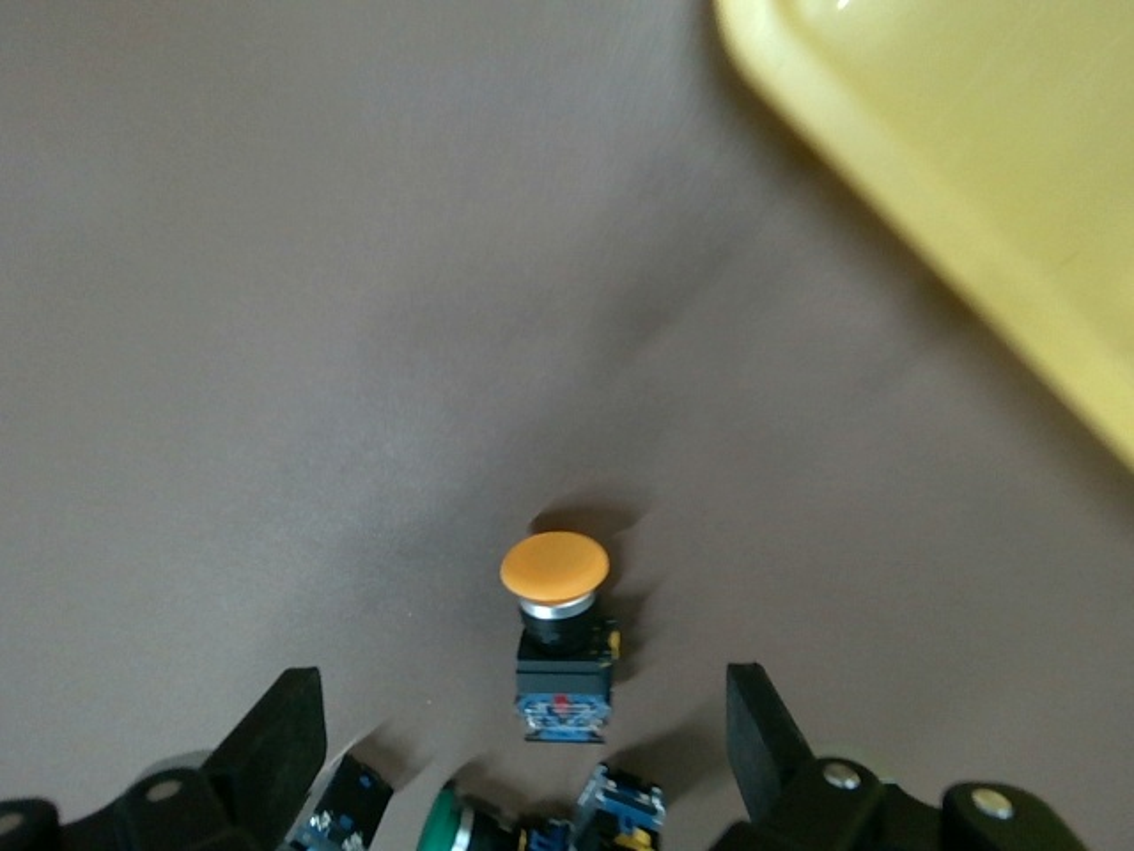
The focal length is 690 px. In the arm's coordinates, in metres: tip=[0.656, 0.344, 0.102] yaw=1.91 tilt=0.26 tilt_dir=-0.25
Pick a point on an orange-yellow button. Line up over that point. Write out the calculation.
Orange-yellow button: pixel (550, 568)
Spot straight below the gripper: (579, 496)
Error right in the picture ≈ -0.008 m
Error up in the picture ≈ -0.017 m
Picture right, in the arm's axes = (cos(yaw), sin(yaw)) = (cos(1.91), sin(1.91)) = (-0.333, 0.943)
Picture up, in the arm's axes = (-sin(yaw), cos(yaw)) = (-0.943, -0.333)
Move = error right * picture right + error up * picture up = -0.008 * (-0.333, 0.943) + (-0.017) * (-0.943, -0.333) = (0.019, -0.002) m
Target = tip + move = (0.656, 0.344) + (0.019, -0.002) = (0.675, 0.342) m
Distance to move = sqrt(0.019^2 + (-0.002)^2) = 0.019 m
Already lined up (within 0.02 m)? 0.019 < 0.02, so yes
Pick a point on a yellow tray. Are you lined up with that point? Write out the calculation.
Yellow tray: pixel (978, 116)
Spot straight below the gripper: (579, 496)
Error right in the picture ≈ 0.122 m
Error up in the picture ≈ 0.132 m
Picture right, in the arm's axes = (cos(yaw), sin(yaw)) = (cos(1.91), sin(1.91)) = (-0.333, 0.943)
Picture up, in the arm's axes = (-sin(yaw), cos(yaw)) = (-0.943, -0.333)
Move = error right * picture right + error up * picture up = 0.122 * (-0.333, 0.943) + 0.132 * (-0.943, -0.333) = (-0.165, 0.071) m
Target = tip + move = (0.656, 0.344) + (-0.165, 0.071) = (0.491, 0.415) m
Distance to move = sqrt((-0.165)^2 + 0.071^2) = 0.180 m
Lined up (within 0.02 m)? 0.180 >= 0.02, so no
